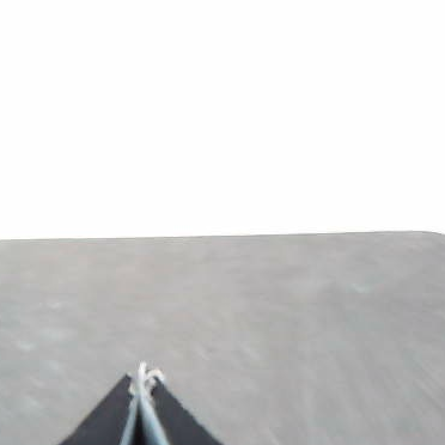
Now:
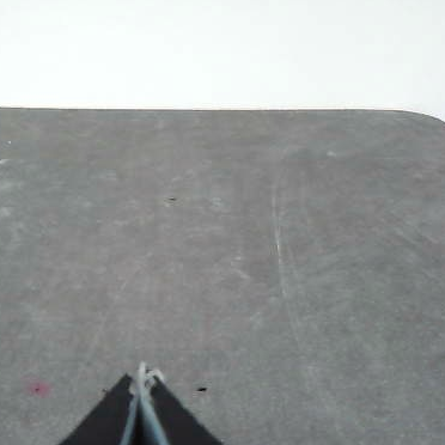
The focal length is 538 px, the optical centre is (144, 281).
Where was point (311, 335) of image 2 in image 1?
out of view
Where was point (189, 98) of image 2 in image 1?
[223, 227]
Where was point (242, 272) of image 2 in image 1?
[277, 433]
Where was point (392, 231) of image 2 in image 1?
[421, 384]
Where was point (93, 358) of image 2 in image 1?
out of view
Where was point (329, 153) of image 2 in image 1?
[358, 287]
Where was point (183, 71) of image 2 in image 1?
[217, 205]
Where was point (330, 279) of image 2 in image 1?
[362, 442]
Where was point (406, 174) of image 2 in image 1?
[433, 312]
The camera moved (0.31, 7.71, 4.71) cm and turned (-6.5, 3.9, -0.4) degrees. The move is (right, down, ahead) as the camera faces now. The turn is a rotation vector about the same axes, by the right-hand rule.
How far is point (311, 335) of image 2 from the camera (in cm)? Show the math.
Same point in image 1: out of view, so can't triangulate
Estimated depth ≈ 33.5 cm
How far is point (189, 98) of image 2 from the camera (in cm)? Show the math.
Same point in image 1: (223, 227)
Lens distortion: small
Without the rotation = (223, 227) rotated by (6.5, -3.9, 0.4) degrees = (188, 165)
Parallax in y = 165 − 98 = 67 px
Pixels from centre = 165 − 281 = -116 px
Depth = (focal length × move down − pixels from centre × move ahead) / parallax = (538 × 7.71 − (-116) × 4.71) / 67 = (4147.98 − (-546.36)) / 67 = 4694.34 / 67 = 70.1 cm
